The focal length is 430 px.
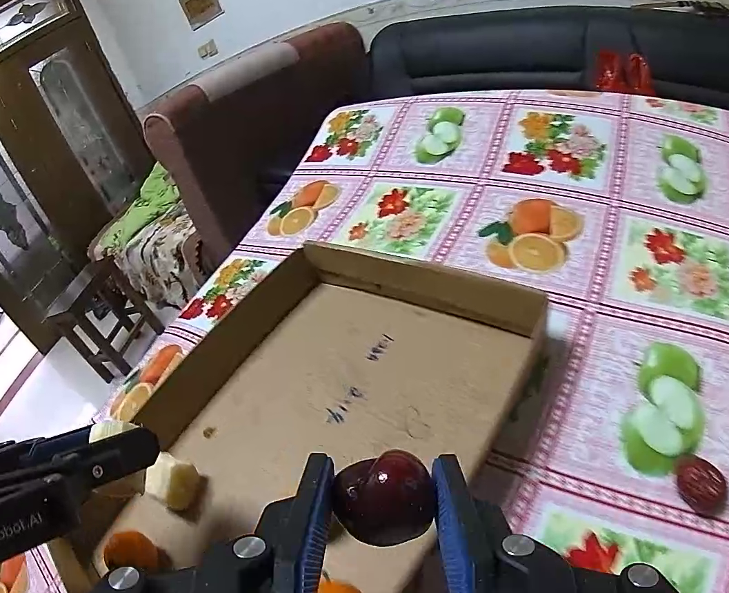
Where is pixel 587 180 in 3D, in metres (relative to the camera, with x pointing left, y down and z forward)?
(-0.194, -0.109, 0.330)

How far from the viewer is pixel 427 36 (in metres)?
1.329

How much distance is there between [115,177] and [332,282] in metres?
3.158

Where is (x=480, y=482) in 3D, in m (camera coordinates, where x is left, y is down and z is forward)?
(-0.058, 0.092, 0.192)

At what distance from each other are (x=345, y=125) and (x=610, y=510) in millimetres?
489

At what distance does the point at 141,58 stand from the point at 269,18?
1301 mm

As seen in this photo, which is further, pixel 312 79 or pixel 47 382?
pixel 47 382

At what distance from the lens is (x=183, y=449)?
0.859 ft

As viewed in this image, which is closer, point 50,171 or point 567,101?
point 567,101

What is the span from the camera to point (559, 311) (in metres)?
0.256

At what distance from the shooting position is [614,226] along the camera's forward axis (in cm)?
29.4

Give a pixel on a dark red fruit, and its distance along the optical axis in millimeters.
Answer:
[383, 496], 98 millimeters

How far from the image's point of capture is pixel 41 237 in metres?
2.291

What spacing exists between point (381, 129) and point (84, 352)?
1839 mm

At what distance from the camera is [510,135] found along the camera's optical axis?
15.25 inches

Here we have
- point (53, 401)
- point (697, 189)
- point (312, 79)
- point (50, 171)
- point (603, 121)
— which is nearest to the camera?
point (697, 189)

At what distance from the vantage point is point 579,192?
1.069 feet

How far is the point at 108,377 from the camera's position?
5.743 feet
